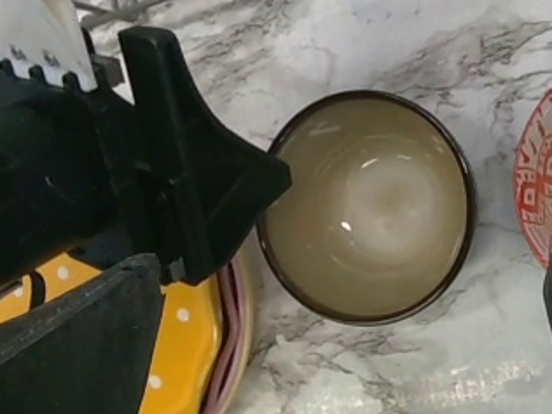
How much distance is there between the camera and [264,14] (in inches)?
16.34

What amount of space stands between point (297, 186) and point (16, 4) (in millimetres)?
174

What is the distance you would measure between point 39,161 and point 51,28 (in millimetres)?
45

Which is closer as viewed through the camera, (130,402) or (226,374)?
(130,402)

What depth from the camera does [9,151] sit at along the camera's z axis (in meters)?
0.237

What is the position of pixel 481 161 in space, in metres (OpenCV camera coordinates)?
(0.109, -0.024, 0.354)

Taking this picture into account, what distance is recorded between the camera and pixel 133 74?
0.251 metres

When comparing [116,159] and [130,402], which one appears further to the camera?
[116,159]

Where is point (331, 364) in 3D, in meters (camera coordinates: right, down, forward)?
(0.033, 0.091, 0.402)

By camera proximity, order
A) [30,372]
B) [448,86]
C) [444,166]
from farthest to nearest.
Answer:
[448,86]
[444,166]
[30,372]

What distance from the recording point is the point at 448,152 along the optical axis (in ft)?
1.024

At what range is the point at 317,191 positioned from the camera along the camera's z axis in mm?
372

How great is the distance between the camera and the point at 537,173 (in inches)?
11.85

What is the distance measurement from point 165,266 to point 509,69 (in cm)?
20.3

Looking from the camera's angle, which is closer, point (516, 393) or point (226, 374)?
point (516, 393)

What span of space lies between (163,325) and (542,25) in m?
0.263

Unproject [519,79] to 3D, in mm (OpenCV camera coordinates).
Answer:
(127, -67, 343)

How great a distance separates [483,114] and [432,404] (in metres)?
0.161

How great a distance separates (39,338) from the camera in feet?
0.352

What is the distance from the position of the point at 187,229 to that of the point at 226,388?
0.154 m

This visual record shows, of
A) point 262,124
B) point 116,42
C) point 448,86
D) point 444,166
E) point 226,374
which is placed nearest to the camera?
point 444,166

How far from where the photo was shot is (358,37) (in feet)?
1.267

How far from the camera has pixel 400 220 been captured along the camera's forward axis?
0.376 m
